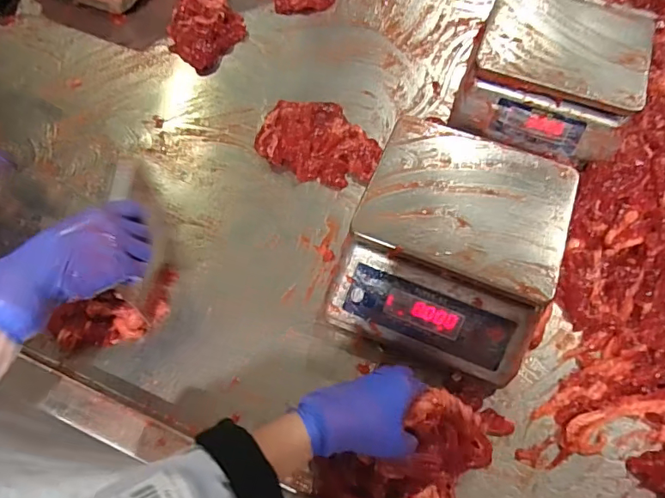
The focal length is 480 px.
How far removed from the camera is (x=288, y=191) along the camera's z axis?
675mm

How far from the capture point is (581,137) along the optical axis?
66.0 cm

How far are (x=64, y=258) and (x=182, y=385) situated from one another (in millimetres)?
200

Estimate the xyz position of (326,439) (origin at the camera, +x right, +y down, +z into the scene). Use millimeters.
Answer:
(-4, 147, 369)

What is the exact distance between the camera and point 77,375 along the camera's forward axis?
1.751ft

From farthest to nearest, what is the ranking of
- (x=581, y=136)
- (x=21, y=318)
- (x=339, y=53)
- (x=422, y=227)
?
(x=339, y=53)
(x=581, y=136)
(x=422, y=227)
(x=21, y=318)

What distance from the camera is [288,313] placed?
58.6 cm

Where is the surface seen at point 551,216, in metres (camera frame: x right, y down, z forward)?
(0.242, -0.036, 0.530)

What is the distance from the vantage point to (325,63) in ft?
2.663

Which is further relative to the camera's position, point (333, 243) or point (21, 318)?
point (333, 243)

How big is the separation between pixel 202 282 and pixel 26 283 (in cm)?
21.9

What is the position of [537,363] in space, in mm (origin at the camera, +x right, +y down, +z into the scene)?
(243, 136, 568)

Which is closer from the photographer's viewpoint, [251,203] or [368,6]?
[251,203]

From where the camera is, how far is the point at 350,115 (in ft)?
2.464

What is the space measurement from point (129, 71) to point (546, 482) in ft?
2.709

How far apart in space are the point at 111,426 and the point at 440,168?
453mm

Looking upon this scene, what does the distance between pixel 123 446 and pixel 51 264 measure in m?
0.205

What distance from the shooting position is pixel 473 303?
0.519 metres

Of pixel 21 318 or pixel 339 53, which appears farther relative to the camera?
pixel 339 53

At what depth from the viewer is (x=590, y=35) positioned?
666 mm

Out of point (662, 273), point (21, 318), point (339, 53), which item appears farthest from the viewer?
point (339, 53)

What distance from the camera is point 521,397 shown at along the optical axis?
1.795ft

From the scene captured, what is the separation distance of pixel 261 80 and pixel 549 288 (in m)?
0.548
